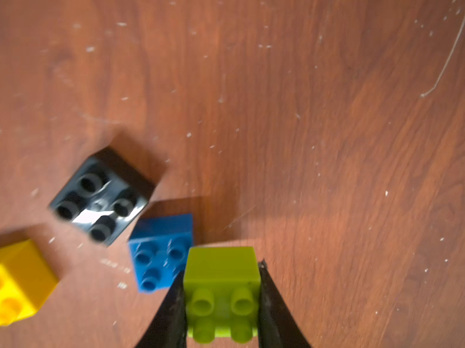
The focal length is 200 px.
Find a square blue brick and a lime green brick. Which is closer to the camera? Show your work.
Square blue brick: at (161, 238), depth ≈ 10.0 cm
Lime green brick: at (221, 276), depth ≈ 7.7 cm
Compare the depths: 7.7 < 10.0
Answer: lime green brick
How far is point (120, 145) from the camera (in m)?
0.099
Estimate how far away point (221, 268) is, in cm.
8.1
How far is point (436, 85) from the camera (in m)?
0.113
